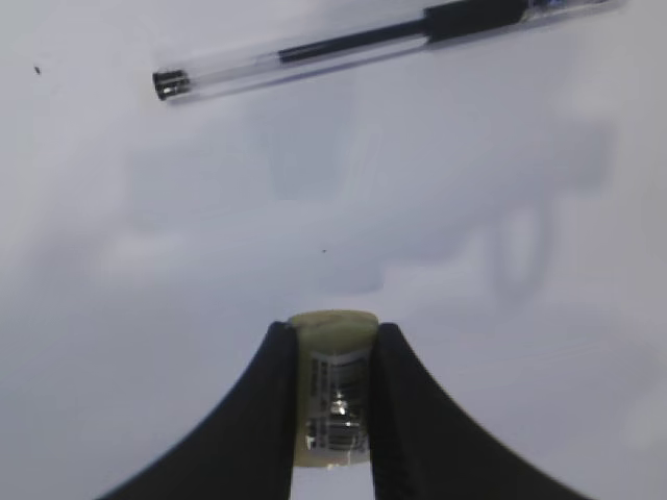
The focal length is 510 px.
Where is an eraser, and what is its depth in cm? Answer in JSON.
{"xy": [330, 400], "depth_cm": 10.5}
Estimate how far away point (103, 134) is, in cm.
15.6
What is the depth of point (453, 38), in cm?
16.6
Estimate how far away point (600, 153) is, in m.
0.184
